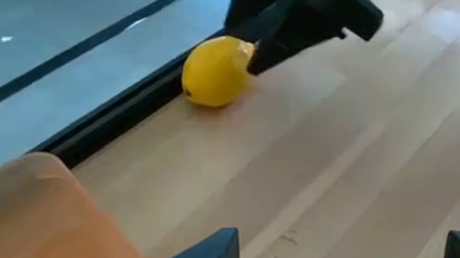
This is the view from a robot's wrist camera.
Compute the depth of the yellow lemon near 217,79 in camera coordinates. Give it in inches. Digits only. 13.8
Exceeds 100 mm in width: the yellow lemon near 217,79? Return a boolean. False
